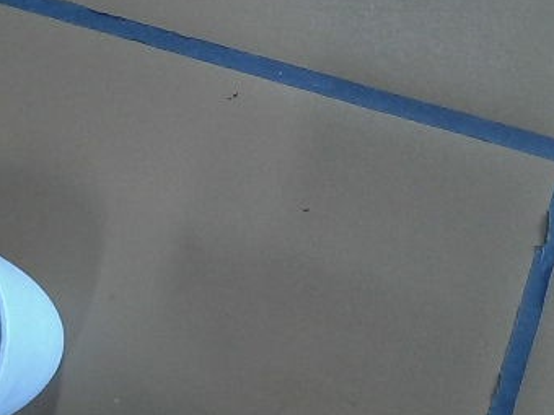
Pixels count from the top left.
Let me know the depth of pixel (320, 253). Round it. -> Roughly 14 inches.
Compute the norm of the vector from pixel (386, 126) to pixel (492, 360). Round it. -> The distance is about 5 inches.
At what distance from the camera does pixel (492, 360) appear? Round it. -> Roughly 13 inches.
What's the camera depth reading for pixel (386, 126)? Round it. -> Roughly 14 inches from the viewpoint.
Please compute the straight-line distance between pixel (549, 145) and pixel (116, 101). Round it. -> About 8 inches, straight-line.
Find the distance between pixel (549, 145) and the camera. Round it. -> Pixel (549, 145) sits about 14 inches away.
